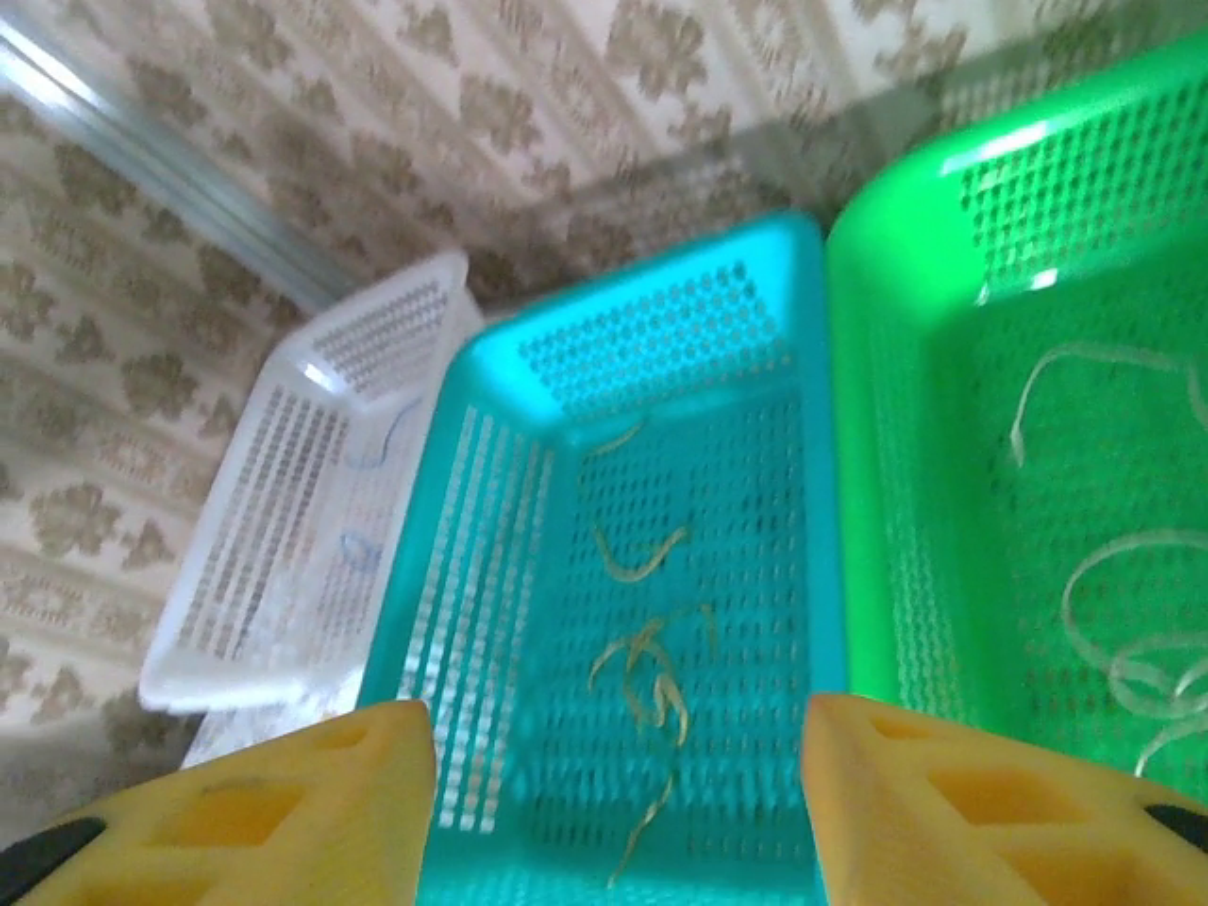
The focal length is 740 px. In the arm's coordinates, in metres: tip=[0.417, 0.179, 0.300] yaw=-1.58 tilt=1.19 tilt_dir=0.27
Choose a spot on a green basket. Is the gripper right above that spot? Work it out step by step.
Green basket: pixel (872, 474)
Where the gripper would land: below the picture
Gap right in the picture ≈ 0.008 m
Gap up in the picture ≈ 0.149 m
Picture right, in the arm's axes = (cos(yaw), sin(yaw)) = (cos(-1.58), sin(-1.58)) = (-0.009, -1.000)
Picture up, in the arm's axes = (-sin(yaw), cos(yaw)) = (1.000, -0.009)
Move = gap right · picture right + gap up · picture up = 0.008 · (-0.009, -1.000) + 0.149 · (1.000, -0.009) = (0.149, -0.009) m
New position = tip + move = (0.417, 0.179) + (0.149, -0.009) = (0.566, 0.170) m
Length of the move = √(0.149² + (-0.009)²) = 0.149 m
Lined up (within 0.02 m)? 0.149 ≥ 0.02, so no
